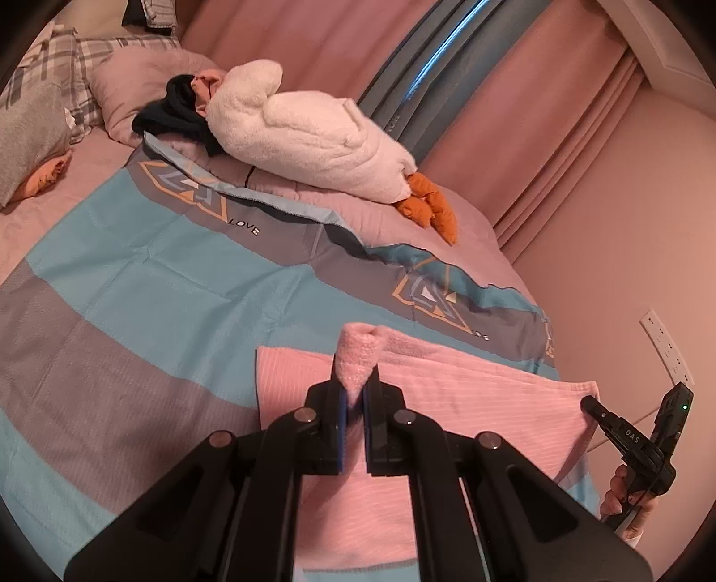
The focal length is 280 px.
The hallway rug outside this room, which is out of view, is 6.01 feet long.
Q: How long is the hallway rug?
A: The hallway rug is 6.01 feet long.
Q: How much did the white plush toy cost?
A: Can't tell from the photo.
Q: Which is the closer of the two, the spot at column 169, row 424 or the spot at column 489, row 506?
A: The spot at column 489, row 506
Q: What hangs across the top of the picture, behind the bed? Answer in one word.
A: Curtains
Q: Which one is less deep in the scene, the white plush goose at pixel column 309, row 134 or the pink ribbed garment at pixel column 470, row 394?
A: The pink ribbed garment
Q: How far away from the viewer does the bed cover at pixel column 134, row 287 sit?
A: 25.8 cm
Q: How much further from the lens than the spot at column 297, row 357 is the spot at column 303, row 176?
A: 17.7 cm
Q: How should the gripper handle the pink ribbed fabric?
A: Pinch it gently by an edge or corner and lift slowly so it doesn't snag or bunch up.
